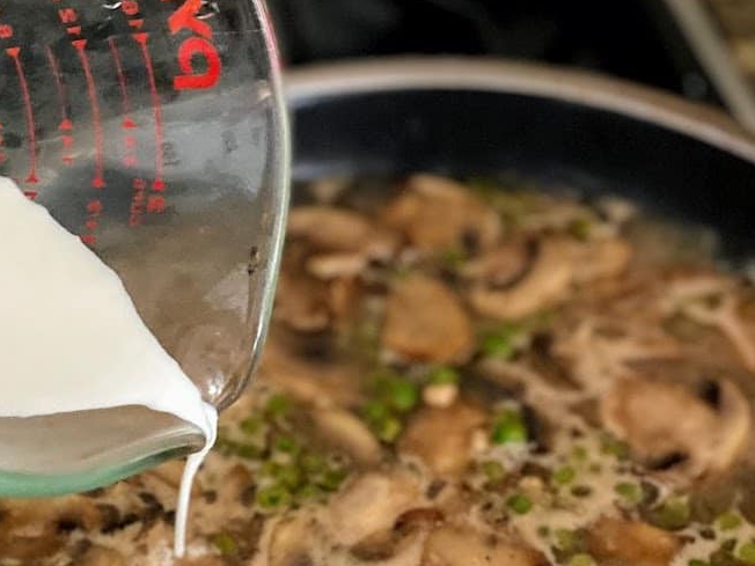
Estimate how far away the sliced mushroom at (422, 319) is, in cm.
43.7
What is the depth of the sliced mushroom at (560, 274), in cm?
44.3
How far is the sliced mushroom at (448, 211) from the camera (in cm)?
46.3
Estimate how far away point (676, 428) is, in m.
0.407
